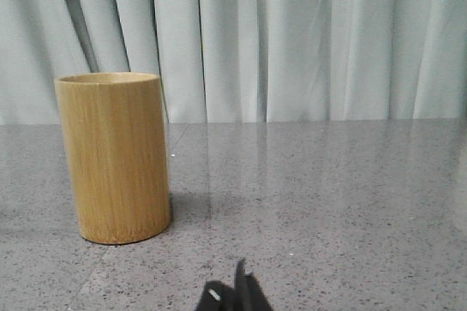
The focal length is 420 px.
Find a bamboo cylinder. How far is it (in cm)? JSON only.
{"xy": [115, 155], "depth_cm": 32.2}
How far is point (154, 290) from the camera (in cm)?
28.8
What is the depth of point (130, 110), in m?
0.315
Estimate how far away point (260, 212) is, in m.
0.403
